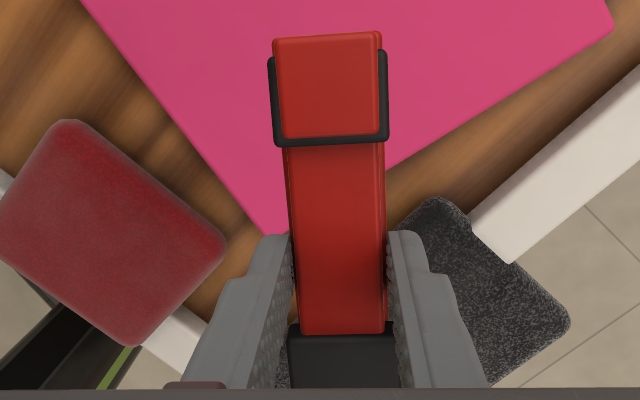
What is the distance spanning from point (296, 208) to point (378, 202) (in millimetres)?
25

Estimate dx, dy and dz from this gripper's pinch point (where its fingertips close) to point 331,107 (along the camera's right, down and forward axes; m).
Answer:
(-0.003, -0.046, -0.030)

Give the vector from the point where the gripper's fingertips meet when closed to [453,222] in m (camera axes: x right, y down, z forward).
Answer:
(0.089, -0.004, 0.180)

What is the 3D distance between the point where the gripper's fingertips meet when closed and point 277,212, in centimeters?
20.2

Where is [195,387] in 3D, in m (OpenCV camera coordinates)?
(-0.023, 0.035, 0.089)

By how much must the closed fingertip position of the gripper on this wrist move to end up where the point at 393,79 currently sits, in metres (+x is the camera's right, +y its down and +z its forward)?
(0.043, -0.101, 0.157)

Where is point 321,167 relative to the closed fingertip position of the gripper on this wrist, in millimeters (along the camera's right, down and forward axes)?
(-6, -30, -18)

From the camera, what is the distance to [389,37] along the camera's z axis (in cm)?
31.0

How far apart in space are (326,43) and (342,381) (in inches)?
4.27

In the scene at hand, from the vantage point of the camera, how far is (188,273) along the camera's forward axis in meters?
0.37

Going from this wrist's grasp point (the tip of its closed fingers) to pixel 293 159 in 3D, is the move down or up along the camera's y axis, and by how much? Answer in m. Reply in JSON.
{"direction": "up", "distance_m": 0.032}

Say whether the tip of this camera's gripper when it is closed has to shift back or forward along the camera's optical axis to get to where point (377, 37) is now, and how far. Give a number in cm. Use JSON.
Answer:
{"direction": "back", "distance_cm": 2.8}

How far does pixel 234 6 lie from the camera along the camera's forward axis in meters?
0.31

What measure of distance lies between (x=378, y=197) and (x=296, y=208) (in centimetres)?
2.6

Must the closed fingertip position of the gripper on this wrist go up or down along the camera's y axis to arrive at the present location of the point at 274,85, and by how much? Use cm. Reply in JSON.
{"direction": "up", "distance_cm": 5.2}

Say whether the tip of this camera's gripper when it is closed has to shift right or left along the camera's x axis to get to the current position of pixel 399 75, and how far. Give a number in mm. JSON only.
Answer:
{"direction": "right", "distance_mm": 46}

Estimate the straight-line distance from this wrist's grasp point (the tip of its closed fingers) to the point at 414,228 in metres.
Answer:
0.20

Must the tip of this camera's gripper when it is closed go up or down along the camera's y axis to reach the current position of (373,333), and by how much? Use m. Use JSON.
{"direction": "down", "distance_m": 0.024}

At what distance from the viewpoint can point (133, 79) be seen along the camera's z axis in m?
0.35

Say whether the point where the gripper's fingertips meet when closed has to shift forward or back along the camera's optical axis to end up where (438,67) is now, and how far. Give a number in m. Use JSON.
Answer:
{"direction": "forward", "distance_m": 0.152}
